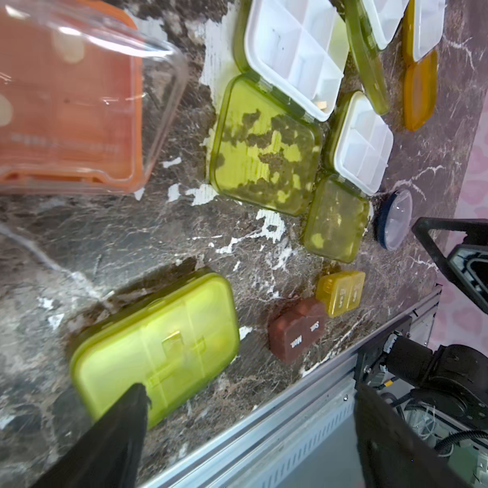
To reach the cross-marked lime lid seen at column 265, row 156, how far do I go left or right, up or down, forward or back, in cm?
right by 1.2, up by 5.1 and forward by 14.2

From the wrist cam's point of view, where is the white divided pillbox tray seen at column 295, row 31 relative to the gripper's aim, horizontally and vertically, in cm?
right by 2.9 and up by 12.1

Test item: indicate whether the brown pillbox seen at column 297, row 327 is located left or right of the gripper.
right

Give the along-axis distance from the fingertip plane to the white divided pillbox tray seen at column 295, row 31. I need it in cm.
14.4

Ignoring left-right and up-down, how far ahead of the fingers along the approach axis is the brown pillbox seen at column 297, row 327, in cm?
12.3

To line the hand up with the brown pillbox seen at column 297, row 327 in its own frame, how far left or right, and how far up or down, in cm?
right by 4.3 and down by 8.5

